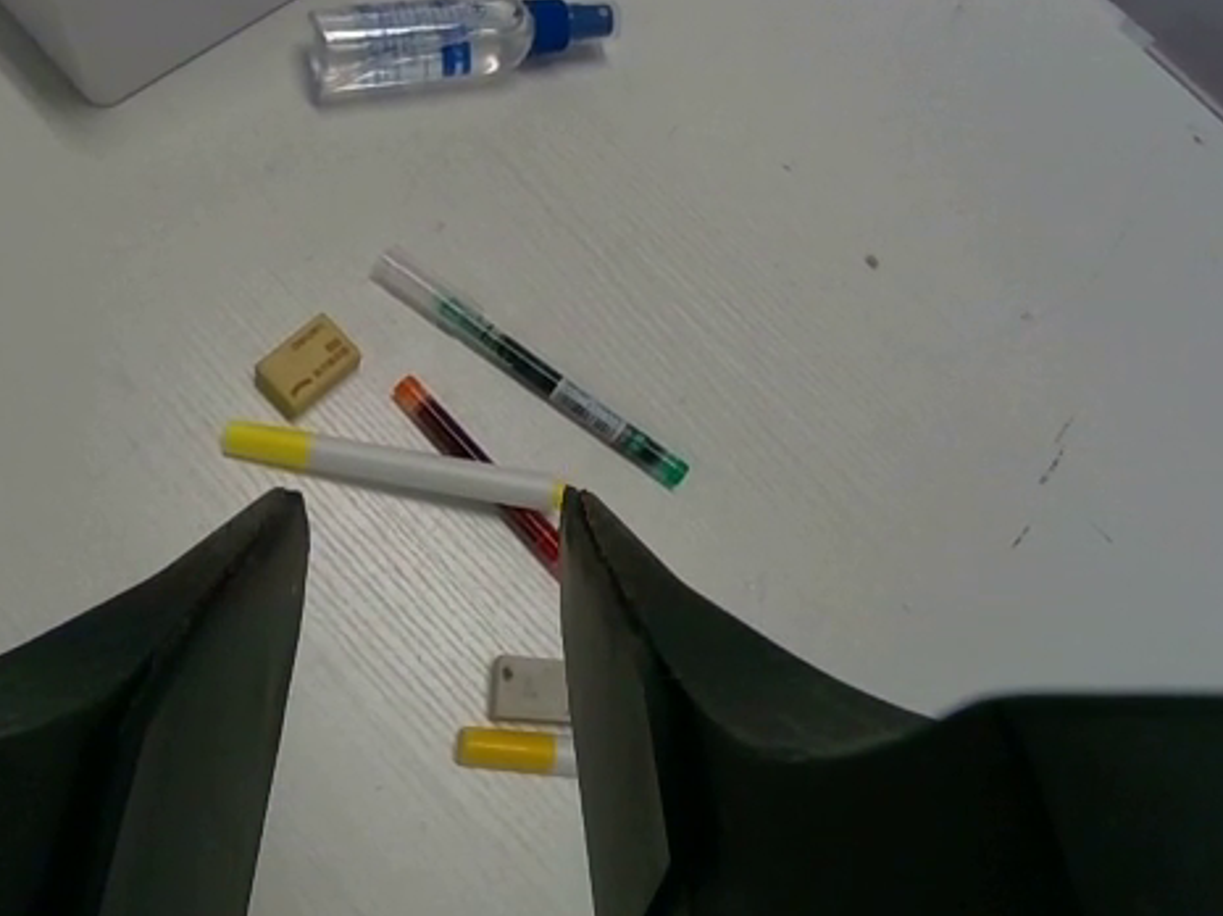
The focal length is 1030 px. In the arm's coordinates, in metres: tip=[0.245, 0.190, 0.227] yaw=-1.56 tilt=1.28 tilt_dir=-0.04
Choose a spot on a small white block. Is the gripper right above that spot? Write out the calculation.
Small white block: pixel (527, 683)
Going straight down, the gripper lands at: (344, 690)
Offset right in the picture ≈ 0.061 m
Offset up in the picture ≈ 0.003 m
Picture right, in the arm's axes = (cos(yaw), sin(yaw)) = (cos(-1.56), sin(-1.56)) = (0.011, -1.000)
Picture up, in the arm's axes = (-sin(yaw), cos(yaw)) = (1.000, 0.011)
Move = offset right · picture right + offset up · picture up = 0.061 · (0.011, -1.000) + 0.003 · (1.000, 0.011) = (0.004, -0.061) m
New position = tip + move = (0.245, 0.190) + (0.004, -0.061) = (0.249, 0.129) m
Length of the move = √(0.004² + (-0.061)²) = 0.061 m
Lined up (within 0.02 m)? 0.061 ≥ 0.02, so no
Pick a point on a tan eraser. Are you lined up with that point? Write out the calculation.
Tan eraser: pixel (306, 361)
Going straight down, the gripper lands at: (344, 690)
Offset right in the picture ≈ -0.021 m
Offset up in the picture ≈ 0.112 m
Picture right, in the arm's axes = (cos(yaw), sin(yaw)) = (cos(-1.56), sin(-1.56)) = (0.011, -1.000)
Picture up, in the arm's axes = (-sin(yaw), cos(yaw)) = (1.000, 0.011)
Move = offset right · picture right + offset up · picture up = -0.021 · (0.011, -1.000) + 0.112 · (1.000, 0.011) = (0.112, 0.022) m
New position = tip + move = (0.245, 0.190) + (0.112, 0.022) = (0.357, 0.212) m
Length of the move = √(0.112² + 0.022²) = 0.114 m
Lined up (within 0.02 m)? 0.114 ≥ 0.02, so no
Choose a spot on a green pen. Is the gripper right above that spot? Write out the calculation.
Green pen: pixel (527, 372)
Going straight down, the gripper lands at: (344, 690)
Offset right in the picture ≈ 0.061 m
Offset up in the picture ≈ 0.118 m
Picture right, in the arm's axes = (cos(yaw), sin(yaw)) = (cos(-1.56), sin(-1.56)) = (0.011, -1.000)
Picture up, in the arm's axes = (-sin(yaw), cos(yaw)) = (1.000, 0.011)
Move = offset right · picture right + offset up · picture up = 0.061 · (0.011, -1.000) + 0.118 · (1.000, 0.011) = (0.119, -0.060) m
New position = tip + move = (0.245, 0.190) + (0.119, -0.060) = (0.364, 0.130) m
Length of the move = √(0.119² + (-0.060)²) = 0.133 m
Lined up (within 0.02 m)? 0.133 ≥ 0.02, so no
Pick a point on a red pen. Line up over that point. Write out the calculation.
Red pen: pixel (443, 427)
Going straight down, the gripper lands at: (344, 690)
Offset right in the picture ≈ 0.030 m
Offset up in the picture ≈ 0.094 m
Picture right, in the arm's axes = (cos(yaw), sin(yaw)) = (cos(-1.56), sin(-1.56)) = (0.011, -1.000)
Picture up, in the arm's axes = (-sin(yaw), cos(yaw)) = (1.000, 0.011)
Move = offset right · picture right + offset up · picture up = 0.030 · (0.011, -1.000) + 0.094 · (1.000, 0.011) = (0.094, -0.029) m
New position = tip + move = (0.245, 0.190) + (0.094, -0.029) = (0.339, 0.161) m
Length of the move = √(0.094² + (-0.029)²) = 0.098 m
Lined up already (within 0.02 m)? 0.098 ≥ 0.02, so no
